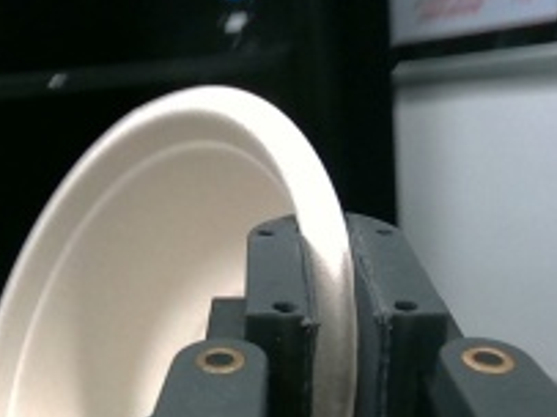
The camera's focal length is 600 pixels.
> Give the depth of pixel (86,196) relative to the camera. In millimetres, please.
203 millimetres from the camera.
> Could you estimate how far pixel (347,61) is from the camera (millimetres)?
I'd estimate 1590 millimetres.
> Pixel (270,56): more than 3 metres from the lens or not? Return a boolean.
False
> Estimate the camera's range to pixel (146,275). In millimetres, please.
Pixel (146,275) sits about 207 millimetres away.
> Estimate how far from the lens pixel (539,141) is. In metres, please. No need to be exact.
It's roughly 1.53 metres from the lens.
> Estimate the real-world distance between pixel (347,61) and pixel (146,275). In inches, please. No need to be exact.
Roughly 57 inches.
